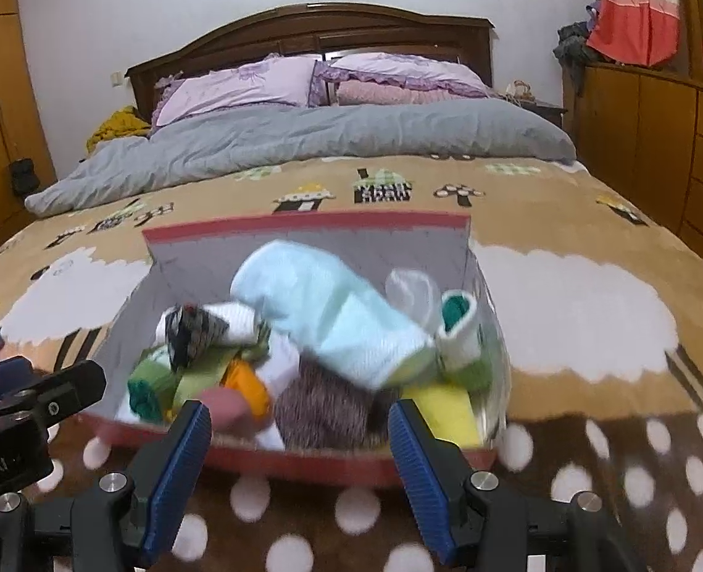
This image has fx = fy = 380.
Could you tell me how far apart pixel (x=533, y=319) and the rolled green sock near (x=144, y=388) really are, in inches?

12.6 inches.

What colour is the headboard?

The headboard is dark brown.

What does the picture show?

A gripper reaches toward an open box of assorted cloth items on a bed with a patterned cover, with pillows and a wooden headboard behind.

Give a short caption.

Box of fabric items on a bed

